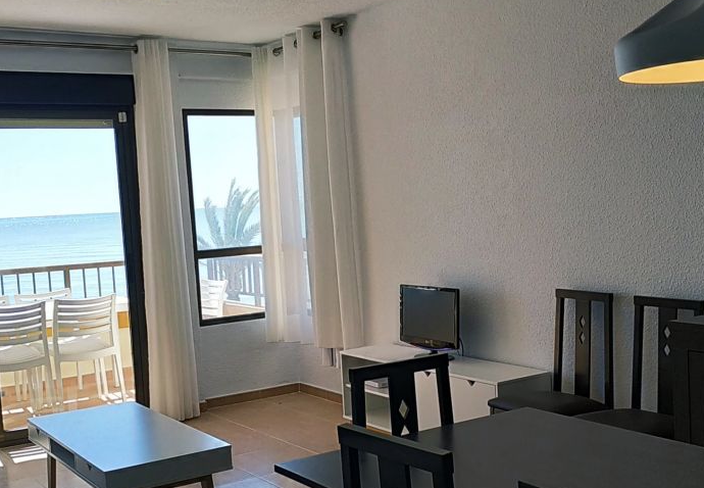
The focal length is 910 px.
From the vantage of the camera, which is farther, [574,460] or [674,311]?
[674,311]

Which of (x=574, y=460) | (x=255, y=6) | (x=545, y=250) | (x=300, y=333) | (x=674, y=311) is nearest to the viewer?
(x=574, y=460)

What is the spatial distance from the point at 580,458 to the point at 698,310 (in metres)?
1.67

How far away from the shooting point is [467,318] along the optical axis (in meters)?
5.10

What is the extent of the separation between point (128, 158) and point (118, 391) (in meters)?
1.59

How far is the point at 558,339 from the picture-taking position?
4304 mm

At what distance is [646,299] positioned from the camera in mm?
3856

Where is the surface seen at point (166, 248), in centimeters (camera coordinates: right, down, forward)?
(-122, 4, 611)

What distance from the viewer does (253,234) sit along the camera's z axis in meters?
6.77

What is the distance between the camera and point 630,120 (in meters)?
4.00

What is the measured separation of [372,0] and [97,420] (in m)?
2.83

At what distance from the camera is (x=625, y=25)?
13.0ft

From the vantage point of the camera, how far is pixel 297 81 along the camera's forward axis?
612 cm

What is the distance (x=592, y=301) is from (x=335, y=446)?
1769 millimetres

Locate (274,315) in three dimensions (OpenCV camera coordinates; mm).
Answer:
(-554, 524, 6596)

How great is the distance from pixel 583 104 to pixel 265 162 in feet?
9.49

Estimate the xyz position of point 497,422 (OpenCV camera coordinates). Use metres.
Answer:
(0.43, 0.53, 2.65)

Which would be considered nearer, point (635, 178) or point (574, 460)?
point (574, 460)

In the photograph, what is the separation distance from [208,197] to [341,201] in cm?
120

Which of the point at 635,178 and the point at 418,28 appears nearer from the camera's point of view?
the point at 635,178

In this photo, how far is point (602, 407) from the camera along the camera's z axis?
4.04 m

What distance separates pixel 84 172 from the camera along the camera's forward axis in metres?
6.13

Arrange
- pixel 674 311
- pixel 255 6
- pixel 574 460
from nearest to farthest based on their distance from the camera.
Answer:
1. pixel 574 460
2. pixel 674 311
3. pixel 255 6
